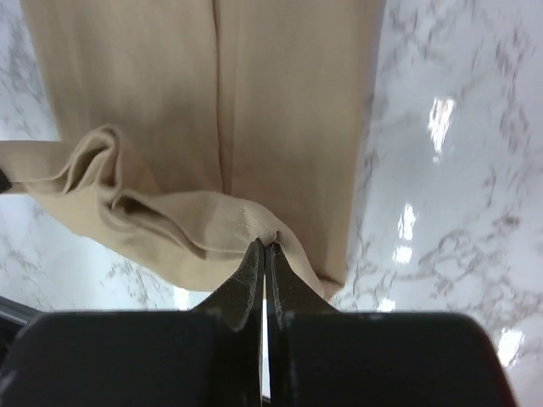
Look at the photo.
Seen from the camera, the point at (228, 124) lies at a depth of 0.206 meters.
The point at (204, 260) appears at a camera distance of 0.201 meters.
Straight-line distance, the point at (204, 260) to the point at (244, 107): 0.095 meters.
The point at (322, 284) appears at a camera distance of 0.215 meters.
